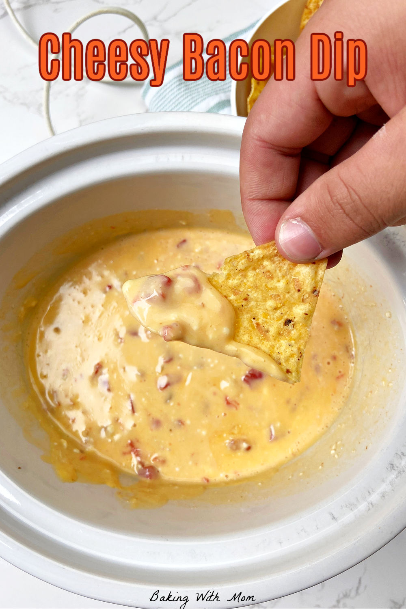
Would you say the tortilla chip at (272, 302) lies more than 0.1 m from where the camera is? Yes.
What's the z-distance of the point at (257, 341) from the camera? 26.8 cm.
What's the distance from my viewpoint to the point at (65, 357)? 32.0 cm.
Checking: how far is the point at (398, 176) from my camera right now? 22.4 cm.
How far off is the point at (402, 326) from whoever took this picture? 28.6 cm.
